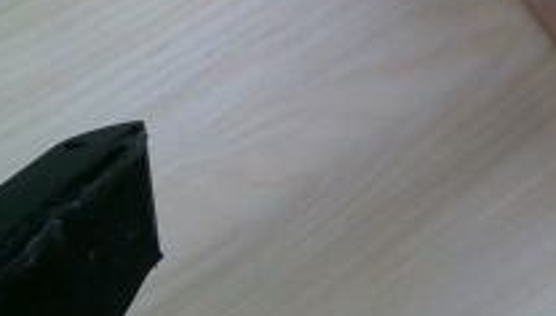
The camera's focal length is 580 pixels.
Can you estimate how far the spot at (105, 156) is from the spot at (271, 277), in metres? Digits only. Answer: 0.137
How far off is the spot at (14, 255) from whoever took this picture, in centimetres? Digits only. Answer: 6.7
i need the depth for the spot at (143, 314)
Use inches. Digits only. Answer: 8.7
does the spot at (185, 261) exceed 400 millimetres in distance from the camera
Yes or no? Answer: no
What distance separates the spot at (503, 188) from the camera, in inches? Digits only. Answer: 7.9
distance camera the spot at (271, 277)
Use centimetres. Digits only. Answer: 21.4
